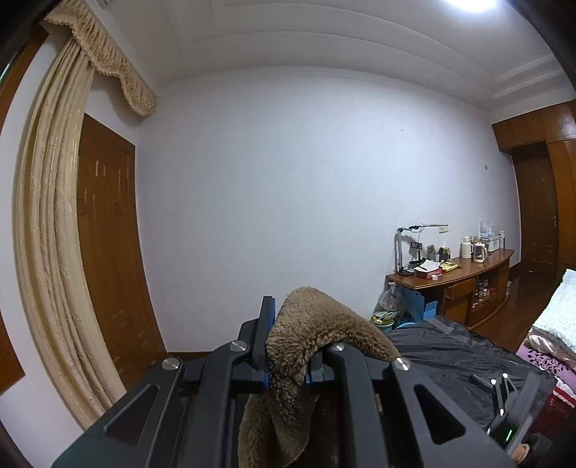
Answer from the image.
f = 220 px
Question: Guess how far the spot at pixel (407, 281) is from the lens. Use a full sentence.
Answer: Seen from the camera, the spot at pixel (407, 281) lies at a depth of 1.55 m.

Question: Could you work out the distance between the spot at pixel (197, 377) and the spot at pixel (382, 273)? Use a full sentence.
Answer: The distance of the spot at pixel (197, 377) from the spot at pixel (382, 273) is about 1.96 m.

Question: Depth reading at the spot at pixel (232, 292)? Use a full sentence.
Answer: The spot at pixel (232, 292) appears at a camera distance of 1.69 m.

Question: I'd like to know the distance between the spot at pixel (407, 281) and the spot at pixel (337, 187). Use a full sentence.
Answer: Taking depth into account, the spot at pixel (407, 281) and the spot at pixel (337, 187) are 0.95 m apart.

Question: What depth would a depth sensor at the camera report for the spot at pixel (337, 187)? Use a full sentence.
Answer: In this image, the depth of the spot at pixel (337, 187) is roughly 1.73 m.

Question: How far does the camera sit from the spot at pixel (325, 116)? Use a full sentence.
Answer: The spot at pixel (325, 116) sits 1.70 m from the camera.

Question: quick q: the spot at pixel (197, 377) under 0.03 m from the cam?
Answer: nope

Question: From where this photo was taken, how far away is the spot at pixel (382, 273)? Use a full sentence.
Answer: In this image, the depth of the spot at pixel (382, 273) is roughly 1.81 m.

